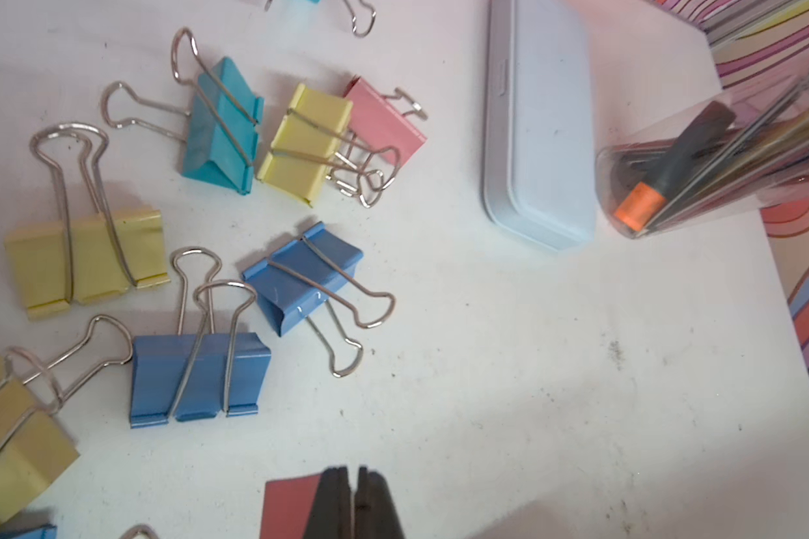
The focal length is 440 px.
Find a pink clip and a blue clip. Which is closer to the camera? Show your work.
Pink clip: pixel (381, 125), depth ≈ 25.2 cm
Blue clip: pixel (200, 375), depth ≈ 17.2 cm
Depths: 17.2 < 25.2
Closer to the camera: blue clip
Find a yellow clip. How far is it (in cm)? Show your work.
Position in the image: (295, 166)
Edges: (286, 192), (331, 95)
Apparent span = √((331 - 286)² + (192 - 95)²) = 107 px
Real span ≈ 5.1 cm
Depth = focal length · real span / apparent span = 440 · 5.1 / 107 = 21.0 cm
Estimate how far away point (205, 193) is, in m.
0.209
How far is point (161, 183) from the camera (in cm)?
20.0
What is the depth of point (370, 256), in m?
0.248
